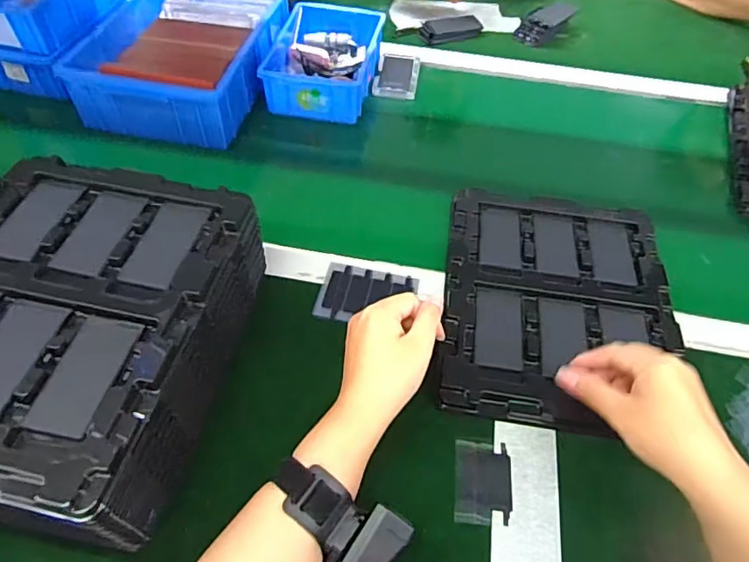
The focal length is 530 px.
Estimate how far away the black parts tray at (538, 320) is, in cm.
52.9
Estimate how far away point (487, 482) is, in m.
0.420
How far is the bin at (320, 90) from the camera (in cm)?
74.3
